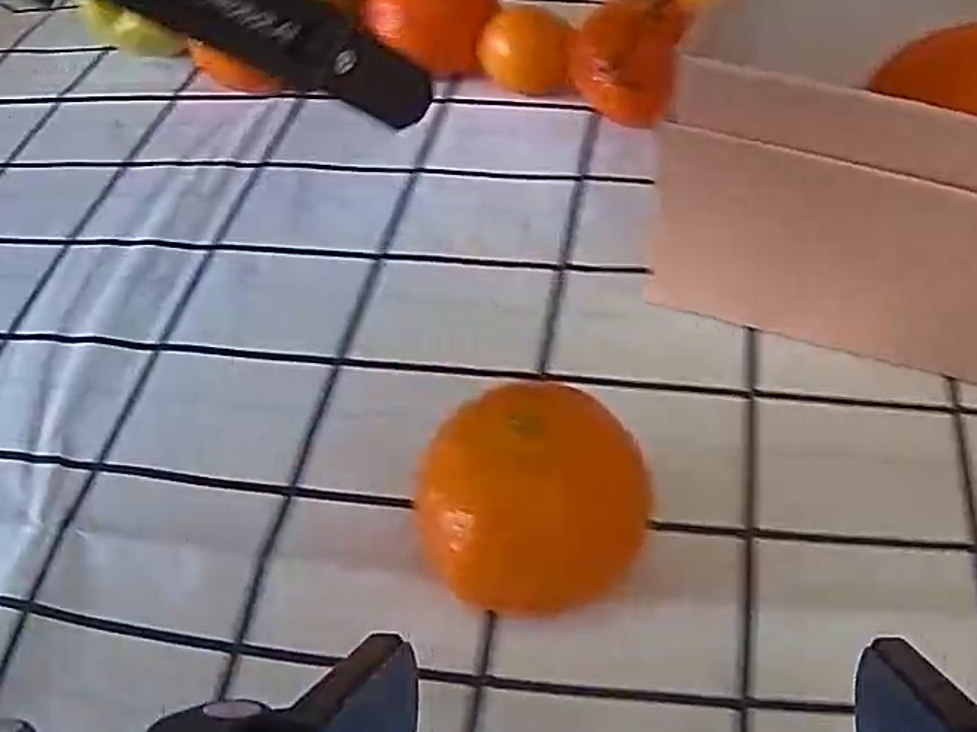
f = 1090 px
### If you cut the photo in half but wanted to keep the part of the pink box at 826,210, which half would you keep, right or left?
Right.

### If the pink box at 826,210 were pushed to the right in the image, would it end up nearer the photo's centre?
No.

